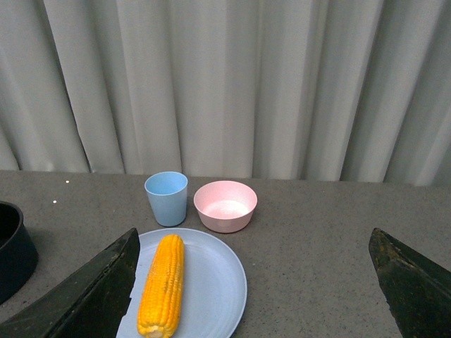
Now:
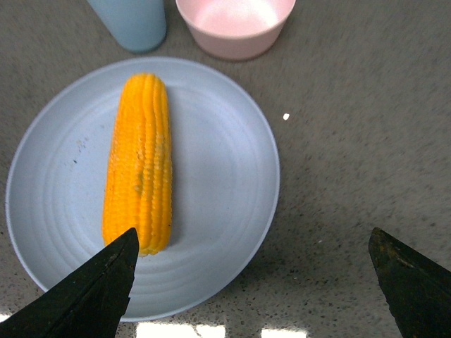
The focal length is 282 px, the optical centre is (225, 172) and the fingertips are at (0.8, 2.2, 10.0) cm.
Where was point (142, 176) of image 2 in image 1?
[167, 283]
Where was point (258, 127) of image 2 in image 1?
[236, 267]
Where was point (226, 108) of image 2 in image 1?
[218, 256]
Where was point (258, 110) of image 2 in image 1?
[236, 256]
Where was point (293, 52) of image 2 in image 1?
[258, 230]
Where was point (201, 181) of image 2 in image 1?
[200, 298]
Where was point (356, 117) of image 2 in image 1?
[296, 265]
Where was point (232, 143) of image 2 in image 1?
[220, 277]
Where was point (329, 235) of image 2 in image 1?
[282, 336]
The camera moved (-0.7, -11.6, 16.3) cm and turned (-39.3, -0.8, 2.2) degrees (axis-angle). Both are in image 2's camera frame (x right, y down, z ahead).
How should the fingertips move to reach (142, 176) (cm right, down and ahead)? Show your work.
In image 1: (167, 283)
Lens distortion: small
Corrected for the turn = (167, 283) rotated by (39.3, 0.8, -2.2) degrees = (173, 83)
Disparity in y = 83 - 176 = -93 px
Pixels from centre = 83 - 172 = -89 px
Depth = (focal length * move down - pixels from centre * move ahead) / disparity = (282 * (-11.6) - (-89) * 16.3) / (-93) = (-3271.2 - (-1450.7)) / (-93) = -1820.5 / (-93) = 19.6 cm
Right of the camera = (x - centre x) * depth / focal length = (142 - 225) * 19.6 / 282 = -5.8 cm
Down from the camera = (y - centre y) * depth / focal length = (176 - 172) * 19.6 / 282 = 0.3 cm
Offset = (right, down, depth) - fingertips = (-5.8, 0.3, 19.6) - (0.8, 2.2, 10.0) = (-6.6, -1.9, 9.6) cm
Between the fingers? no
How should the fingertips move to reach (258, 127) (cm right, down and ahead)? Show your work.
In image 1: (236, 267)
Lens distortion: small
Corrected for the turn = (236, 267) rotated by (39.3, 0.8, -2.2) degrees = (240, 65)
Disparity in y = 65 - 127 = -62 px
Pixels from centre = 65 - 172 = -107 px
Depth = (focal length * move down - pixels from centre * move ahead) / disparity = (282 * (-11.6) - (-107) * 16.3) / (-62) = (-3271.2 - (-1744.1)) / (-62) = -1527.1 / (-62) = 24.6 cm
Right of the camera = (x - centre x) * depth / focal length = (258 - 225) * 24.6 / 282 = 2.9 cm
Down from the camera = (y - centre y) * depth / focal length = (127 - 172) * 24.6 / 282 = -3.9 cm
Offset = (right, down, depth) - fingertips = (2.9, -3.9, 24.6) - (0.8, 2.2, 10.0) = (2.1, -6.1, 14.6) cm
Between the fingers? no
